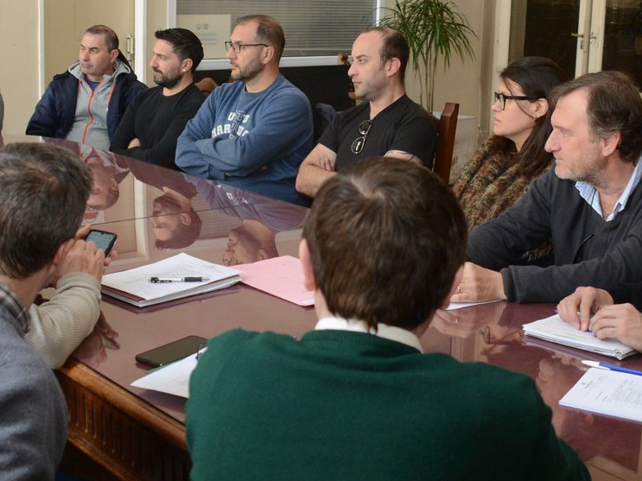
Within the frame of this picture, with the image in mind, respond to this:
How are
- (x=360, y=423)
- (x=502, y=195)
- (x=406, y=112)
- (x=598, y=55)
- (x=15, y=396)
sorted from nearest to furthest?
1. (x=360, y=423)
2. (x=15, y=396)
3. (x=502, y=195)
4. (x=406, y=112)
5. (x=598, y=55)

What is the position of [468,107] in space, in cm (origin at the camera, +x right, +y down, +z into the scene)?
(123, -111, 874)

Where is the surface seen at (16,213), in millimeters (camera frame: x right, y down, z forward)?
(-442, -39, 1500)

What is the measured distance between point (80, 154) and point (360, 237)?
10.4ft

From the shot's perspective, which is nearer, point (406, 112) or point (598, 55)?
point (406, 112)

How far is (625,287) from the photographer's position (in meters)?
2.34

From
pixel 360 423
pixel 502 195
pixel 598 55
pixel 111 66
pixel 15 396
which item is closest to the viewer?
pixel 360 423

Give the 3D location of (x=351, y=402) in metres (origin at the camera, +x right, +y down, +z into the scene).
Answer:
(0.03, 0.17, 1.13)

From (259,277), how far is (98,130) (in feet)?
9.88

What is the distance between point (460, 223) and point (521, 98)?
194cm

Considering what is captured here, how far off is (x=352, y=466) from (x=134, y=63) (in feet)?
20.3

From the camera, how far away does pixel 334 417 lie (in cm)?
112

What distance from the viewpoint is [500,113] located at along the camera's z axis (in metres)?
3.21

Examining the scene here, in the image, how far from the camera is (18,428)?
1310 millimetres

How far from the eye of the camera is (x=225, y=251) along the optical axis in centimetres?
262

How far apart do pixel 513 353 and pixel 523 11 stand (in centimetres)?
685

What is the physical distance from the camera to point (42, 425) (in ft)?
4.40

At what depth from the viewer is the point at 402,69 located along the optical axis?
3958 mm

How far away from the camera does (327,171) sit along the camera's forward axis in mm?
4041

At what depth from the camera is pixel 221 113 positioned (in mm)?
4428

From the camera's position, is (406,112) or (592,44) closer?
(406,112)

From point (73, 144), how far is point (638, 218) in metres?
2.86

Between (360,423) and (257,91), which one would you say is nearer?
(360,423)
